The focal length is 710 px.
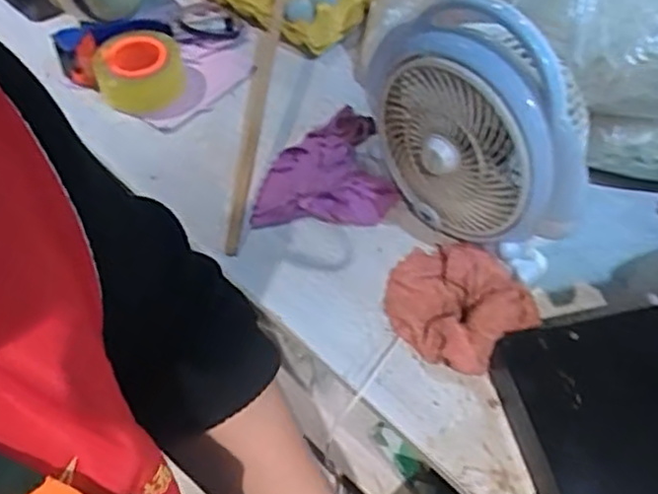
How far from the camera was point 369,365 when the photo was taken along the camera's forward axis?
679 millimetres

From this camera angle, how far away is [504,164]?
2.133ft

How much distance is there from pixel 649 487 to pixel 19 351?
513 mm

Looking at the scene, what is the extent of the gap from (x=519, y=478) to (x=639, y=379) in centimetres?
13.7

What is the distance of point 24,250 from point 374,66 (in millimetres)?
734

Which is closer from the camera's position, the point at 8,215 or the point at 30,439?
the point at 8,215

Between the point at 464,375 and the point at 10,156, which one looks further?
the point at 464,375

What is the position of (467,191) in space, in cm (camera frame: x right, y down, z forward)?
(13.2, -5.3, 67.8)

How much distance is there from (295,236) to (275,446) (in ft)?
1.207

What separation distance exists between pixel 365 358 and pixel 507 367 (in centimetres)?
13.3

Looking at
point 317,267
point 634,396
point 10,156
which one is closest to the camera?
point 10,156

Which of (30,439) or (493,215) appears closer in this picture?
(30,439)

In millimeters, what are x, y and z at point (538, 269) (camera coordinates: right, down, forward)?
(209, 23, 710)

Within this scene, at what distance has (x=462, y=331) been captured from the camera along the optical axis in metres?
0.639

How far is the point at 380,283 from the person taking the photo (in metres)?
0.745

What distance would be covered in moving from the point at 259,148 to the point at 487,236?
31.2cm

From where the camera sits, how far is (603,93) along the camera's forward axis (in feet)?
2.288

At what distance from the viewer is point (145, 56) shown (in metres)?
0.906

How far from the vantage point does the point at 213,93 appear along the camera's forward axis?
930 mm

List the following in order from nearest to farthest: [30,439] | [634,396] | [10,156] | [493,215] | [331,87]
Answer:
[10,156]
[30,439]
[634,396]
[493,215]
[331,87]

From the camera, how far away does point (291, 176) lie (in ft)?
2.674

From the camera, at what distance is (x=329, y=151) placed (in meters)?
0.813

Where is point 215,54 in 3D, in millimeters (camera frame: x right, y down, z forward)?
(-153, -259, 956)
